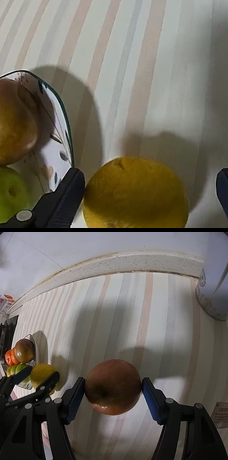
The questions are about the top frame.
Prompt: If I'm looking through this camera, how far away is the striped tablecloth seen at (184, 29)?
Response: Approx. 0.172m

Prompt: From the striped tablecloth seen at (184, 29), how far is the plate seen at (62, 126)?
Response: Approx. 0.127m

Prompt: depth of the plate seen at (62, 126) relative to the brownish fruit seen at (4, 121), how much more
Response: Approx. 0.022m

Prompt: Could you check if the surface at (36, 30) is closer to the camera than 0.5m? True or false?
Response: True

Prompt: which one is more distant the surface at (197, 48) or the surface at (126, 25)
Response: The surface at (126, 25)

